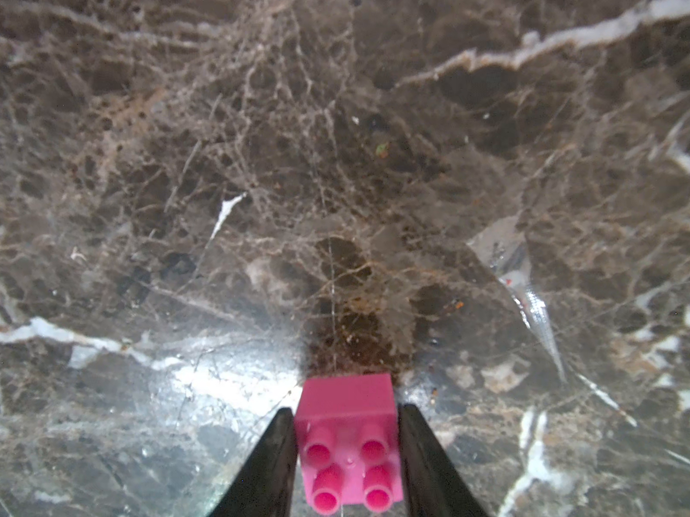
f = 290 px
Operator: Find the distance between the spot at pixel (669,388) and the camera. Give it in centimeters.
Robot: 10.3 cm
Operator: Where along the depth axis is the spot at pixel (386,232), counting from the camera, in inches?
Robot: 3.7 in
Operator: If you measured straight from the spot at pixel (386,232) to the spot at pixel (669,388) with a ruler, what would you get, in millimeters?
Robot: 115 mm
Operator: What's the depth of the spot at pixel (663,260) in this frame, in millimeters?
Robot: 93 mm
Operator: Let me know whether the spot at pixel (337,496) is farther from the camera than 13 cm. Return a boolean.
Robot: false
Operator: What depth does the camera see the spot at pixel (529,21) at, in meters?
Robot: 0.081 m
